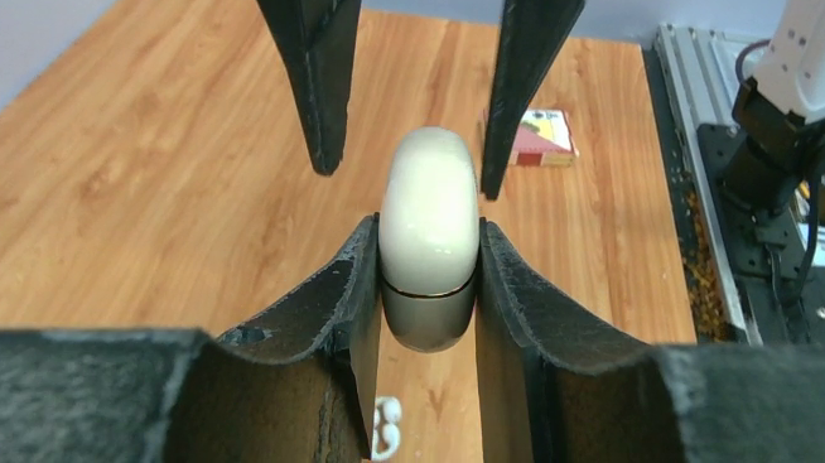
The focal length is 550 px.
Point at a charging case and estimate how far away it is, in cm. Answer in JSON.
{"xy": [430, 211], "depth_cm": 11.6}
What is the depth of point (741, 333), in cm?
44.9
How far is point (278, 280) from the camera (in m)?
0.458
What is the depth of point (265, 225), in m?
0.496
